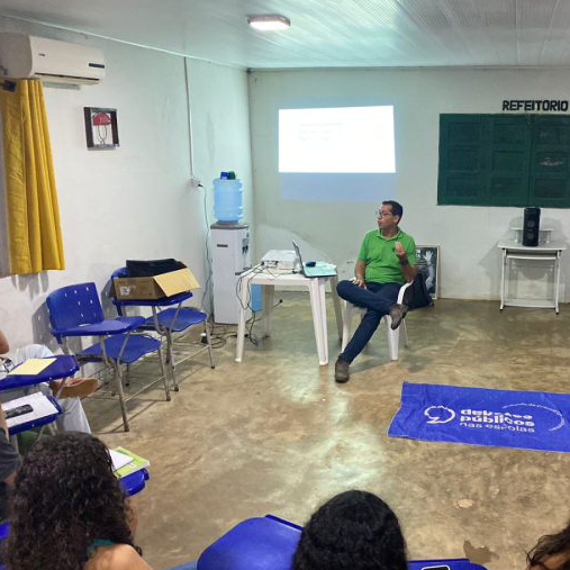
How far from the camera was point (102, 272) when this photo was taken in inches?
187

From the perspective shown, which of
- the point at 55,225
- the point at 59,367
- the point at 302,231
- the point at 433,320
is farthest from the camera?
the point at 302,231

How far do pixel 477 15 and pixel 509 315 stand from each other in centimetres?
363

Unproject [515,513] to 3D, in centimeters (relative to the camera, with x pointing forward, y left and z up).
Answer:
(302, -111, -110)

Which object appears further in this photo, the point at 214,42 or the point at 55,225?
the point at 214,42

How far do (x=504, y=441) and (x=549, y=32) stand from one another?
8.53 ft

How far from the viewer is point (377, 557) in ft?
3.88

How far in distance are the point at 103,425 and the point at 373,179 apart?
13.9 feet

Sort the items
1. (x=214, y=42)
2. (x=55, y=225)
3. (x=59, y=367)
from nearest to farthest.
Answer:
(x=59, y=367) < (x=55, y=225) < (x=214, y=42)

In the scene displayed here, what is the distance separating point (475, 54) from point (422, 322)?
8.13 ft

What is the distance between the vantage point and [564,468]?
3412mm

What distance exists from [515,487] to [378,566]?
2355mm

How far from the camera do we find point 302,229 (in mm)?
7461

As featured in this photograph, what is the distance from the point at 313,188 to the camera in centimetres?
730

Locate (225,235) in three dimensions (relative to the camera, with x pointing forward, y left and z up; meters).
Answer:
(6.07, 0.56, 0.47)

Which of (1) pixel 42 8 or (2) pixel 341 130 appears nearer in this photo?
(1) pixel 42 8

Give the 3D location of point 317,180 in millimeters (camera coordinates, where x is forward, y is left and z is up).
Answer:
(7262, -371, 1187)

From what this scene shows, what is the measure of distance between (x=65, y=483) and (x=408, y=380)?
355 centimetres

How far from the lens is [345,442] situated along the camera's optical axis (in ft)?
12.4

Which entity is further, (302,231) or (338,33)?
(302,231)

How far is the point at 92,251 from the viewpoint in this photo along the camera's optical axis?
15.2 feet

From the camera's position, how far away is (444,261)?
7.09 m

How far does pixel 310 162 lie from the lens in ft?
23.8
